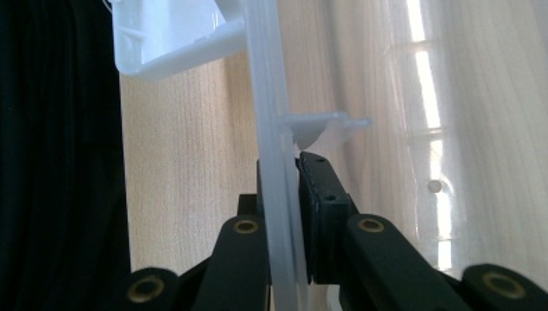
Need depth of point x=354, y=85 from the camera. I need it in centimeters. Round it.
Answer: 16
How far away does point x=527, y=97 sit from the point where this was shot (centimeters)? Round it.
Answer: 15
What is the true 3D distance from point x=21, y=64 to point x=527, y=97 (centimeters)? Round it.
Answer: 26
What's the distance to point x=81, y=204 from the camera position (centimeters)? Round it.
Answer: 18
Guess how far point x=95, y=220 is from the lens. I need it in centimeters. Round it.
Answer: 18
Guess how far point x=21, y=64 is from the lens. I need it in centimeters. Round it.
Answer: 16
